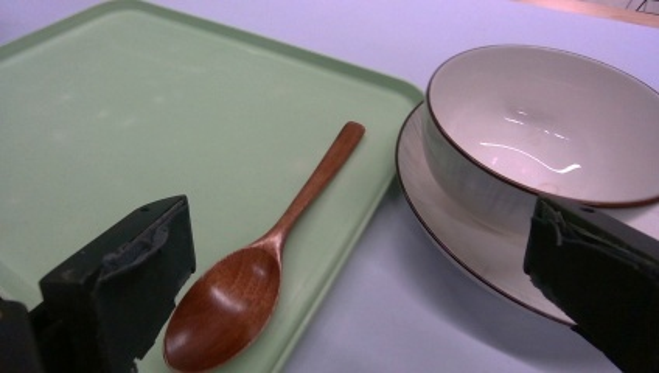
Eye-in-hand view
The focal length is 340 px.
Q: Which of point (106,209) or point (134,285) is the shorter distance from the camera?
A: point (134,285)
Q: How much farther off is point (353,73) than point (560,106)?
A: 3.9 in
Q: Say which is nearer to the lens: point (140,104) or point (303,300).
A: point (303,300)
Q: Please compute the straight-line distance between point (134,285) and point (303,300).
A: 4.7 in
Q: Determine the distance from point (560,106) to point (224,277).
A: 8.2 in
Q: Is the gap between the camera and point (224,277) smaller than 20 in?
A: yep
